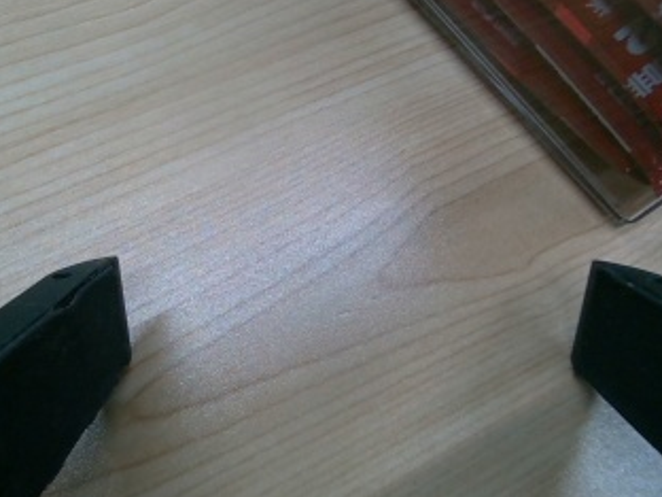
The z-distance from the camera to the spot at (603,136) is 10.8 cm.
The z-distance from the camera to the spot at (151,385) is 9.5 cm.
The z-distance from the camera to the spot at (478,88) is 13.2 cm.
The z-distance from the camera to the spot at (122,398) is 9.3 cm.
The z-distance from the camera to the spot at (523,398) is 9.7 cm.
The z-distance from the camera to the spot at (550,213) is 11.6 cm.
